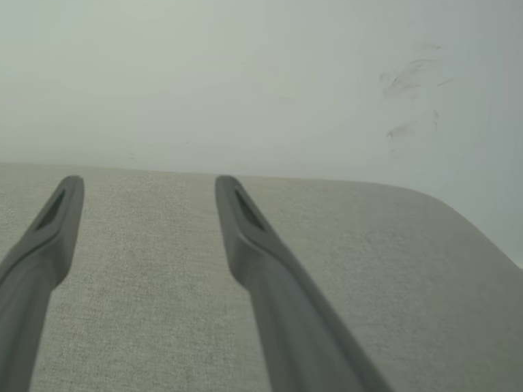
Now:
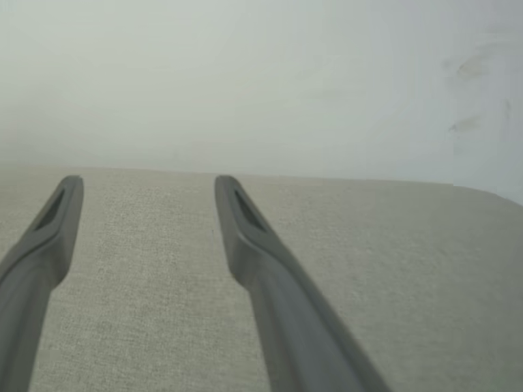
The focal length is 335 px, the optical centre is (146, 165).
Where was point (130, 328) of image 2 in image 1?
[89, 308]
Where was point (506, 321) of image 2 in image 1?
[420, 298]
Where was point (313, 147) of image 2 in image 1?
[266, 150]
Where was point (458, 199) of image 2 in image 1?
[389, 196]
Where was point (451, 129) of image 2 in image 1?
[387, 135]
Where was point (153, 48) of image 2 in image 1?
[119, 52]
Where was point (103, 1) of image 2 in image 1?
[72, 4]
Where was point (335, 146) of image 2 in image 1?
[287, 149]
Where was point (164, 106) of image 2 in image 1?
[129, 108]
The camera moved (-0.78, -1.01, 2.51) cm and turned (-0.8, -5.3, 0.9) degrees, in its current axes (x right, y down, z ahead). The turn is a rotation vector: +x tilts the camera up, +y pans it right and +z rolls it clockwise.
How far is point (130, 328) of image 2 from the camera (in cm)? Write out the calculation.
Same point in image 1: (89, 308)
Lens distortion: small
Corrected for the turn = (89, 308) rotated by (0.8, 5.3, -0.9) degrees = (123, 302)
Shift in y = 302 − 328 = -26 px
Pixels from centre = 302 − 165 = 137 px
Depth = (focal length × move down − pixels from centre × move ahead) ÷ shift = (335 × (-1.01) − 137 × 2.51) ÷ (-26) = (-338.35 − 343.87) ÷ (-26) = -682.22 ÷ (-26) = 26.2 cm
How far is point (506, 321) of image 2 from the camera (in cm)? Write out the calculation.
Same point in image 1: (420, 298)
Lens distortion: too large to triangulate
Depth ≈ 24.0 cm
